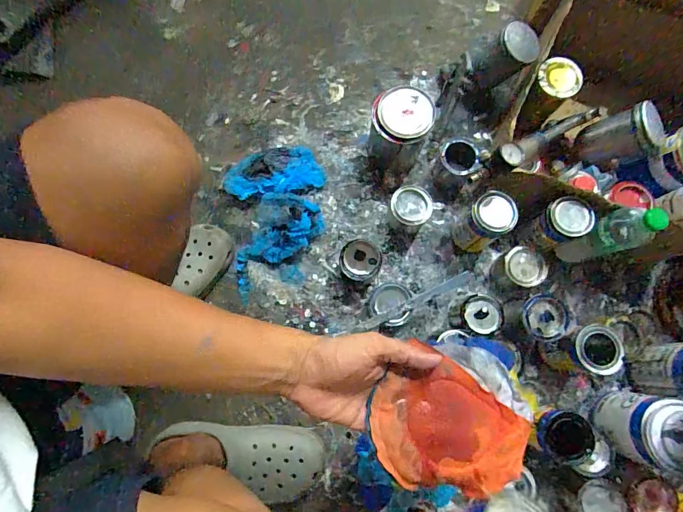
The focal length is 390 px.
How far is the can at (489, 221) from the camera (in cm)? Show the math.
Opposite edges: (453, 241), (514, 201)
Real size ≈ 12.9 cm
Apparent size = √((514 − 453)² + (241 − 201)²) = 73 px
Depth = focal length × real size / apparent size = 390 × 12.9 / 73 = 68.9 cm
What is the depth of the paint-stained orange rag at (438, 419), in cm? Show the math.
Opposite edges: (366, 421), (531, 422)
Real size ≈ 15.7 cm
Apparent size = √((531 − 366)² + (422 − 421)²) = 165 px
Depth = focal length × real size / apparent size = 390 × 15.7 / 165 = 37.1 cm
